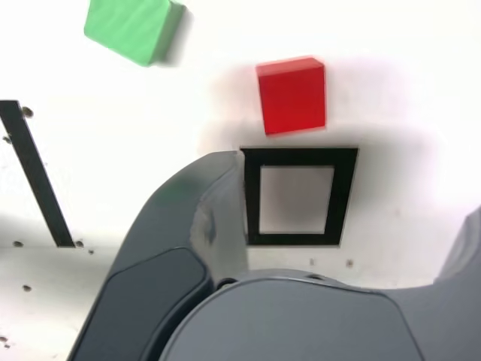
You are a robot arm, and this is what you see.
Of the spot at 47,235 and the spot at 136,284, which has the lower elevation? the spot at 47,235
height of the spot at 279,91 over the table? around 3.8 cm
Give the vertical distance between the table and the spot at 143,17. around 4.1 cm
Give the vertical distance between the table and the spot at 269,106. around 3.8 cm
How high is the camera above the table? around 22.4 cm
